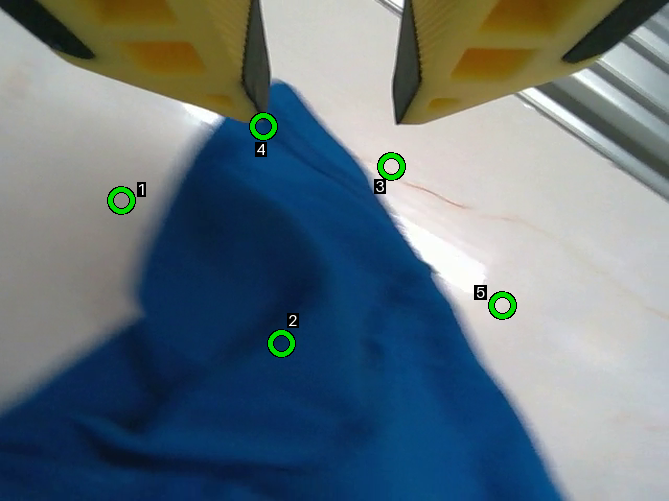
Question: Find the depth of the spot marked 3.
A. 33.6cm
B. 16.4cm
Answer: B

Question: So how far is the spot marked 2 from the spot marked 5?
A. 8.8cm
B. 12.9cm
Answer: A

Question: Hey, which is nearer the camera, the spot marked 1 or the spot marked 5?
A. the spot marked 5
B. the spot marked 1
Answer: B

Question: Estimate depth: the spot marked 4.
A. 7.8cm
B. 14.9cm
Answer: B

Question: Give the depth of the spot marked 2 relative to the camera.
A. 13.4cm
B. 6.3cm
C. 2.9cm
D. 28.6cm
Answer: A

